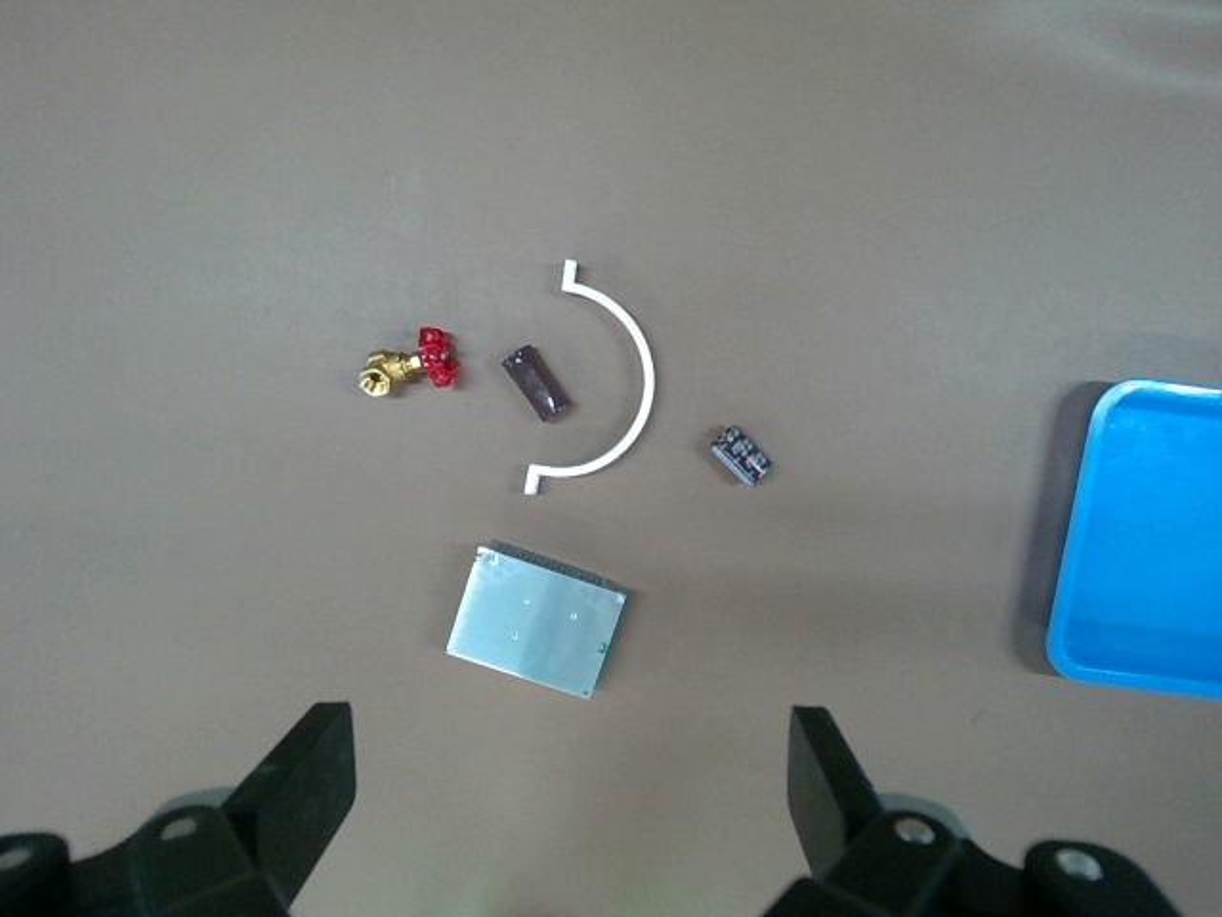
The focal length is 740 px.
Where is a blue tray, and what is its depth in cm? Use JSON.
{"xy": [1144, 533], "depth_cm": 64.8}
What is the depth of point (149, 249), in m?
0.626
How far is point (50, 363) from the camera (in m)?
0.637
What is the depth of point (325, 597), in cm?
66.1
